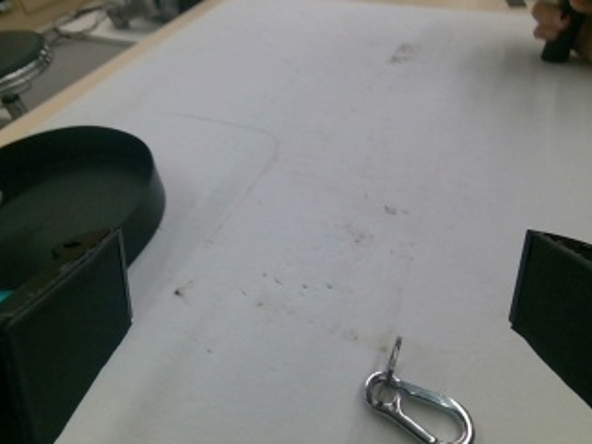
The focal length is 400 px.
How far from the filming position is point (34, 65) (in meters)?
0.982

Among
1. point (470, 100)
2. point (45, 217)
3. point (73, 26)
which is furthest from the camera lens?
point (73, 26)

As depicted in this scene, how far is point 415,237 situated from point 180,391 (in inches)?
6.38

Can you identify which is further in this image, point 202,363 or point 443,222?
point 443,222

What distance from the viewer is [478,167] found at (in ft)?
0.978

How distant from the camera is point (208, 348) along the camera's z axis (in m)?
0.209

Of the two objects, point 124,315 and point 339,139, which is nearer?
point 124,315

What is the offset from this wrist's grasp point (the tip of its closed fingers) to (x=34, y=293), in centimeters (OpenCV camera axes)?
(-4.6, 0.4, -5.3)

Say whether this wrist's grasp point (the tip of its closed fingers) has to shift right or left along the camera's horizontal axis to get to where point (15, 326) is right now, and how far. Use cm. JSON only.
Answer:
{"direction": "left", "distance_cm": 4.4}

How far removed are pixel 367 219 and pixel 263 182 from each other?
0.270 feet

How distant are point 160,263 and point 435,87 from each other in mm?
293

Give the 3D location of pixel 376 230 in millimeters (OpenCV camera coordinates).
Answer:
(51, 5, 260)

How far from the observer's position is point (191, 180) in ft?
1.000

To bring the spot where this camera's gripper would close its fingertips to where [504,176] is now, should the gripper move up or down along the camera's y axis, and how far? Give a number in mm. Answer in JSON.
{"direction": "up", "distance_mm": 40}

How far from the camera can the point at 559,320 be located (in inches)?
3.29

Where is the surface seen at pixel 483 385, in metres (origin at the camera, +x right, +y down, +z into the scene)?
(0.088, 0.077, 0.191)

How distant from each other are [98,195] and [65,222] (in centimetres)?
3.1

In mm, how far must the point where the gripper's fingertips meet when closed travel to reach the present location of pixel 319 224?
153

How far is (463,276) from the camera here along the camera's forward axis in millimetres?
233

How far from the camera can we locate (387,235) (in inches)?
10.10

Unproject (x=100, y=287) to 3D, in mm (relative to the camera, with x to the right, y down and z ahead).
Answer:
(-38, 13, 77)

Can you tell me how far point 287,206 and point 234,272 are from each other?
0.064 meters

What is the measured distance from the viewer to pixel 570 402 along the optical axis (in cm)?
18.5

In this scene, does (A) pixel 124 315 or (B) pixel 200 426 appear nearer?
(A) pixel 124 315

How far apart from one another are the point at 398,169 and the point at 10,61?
1072mm

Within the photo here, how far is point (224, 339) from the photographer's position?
21.2 centimetres

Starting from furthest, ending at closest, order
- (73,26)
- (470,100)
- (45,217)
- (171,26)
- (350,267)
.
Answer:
1. (73,26)
2. (171,26)
3. (470,100)
4. (45,217)
5. (350,267)
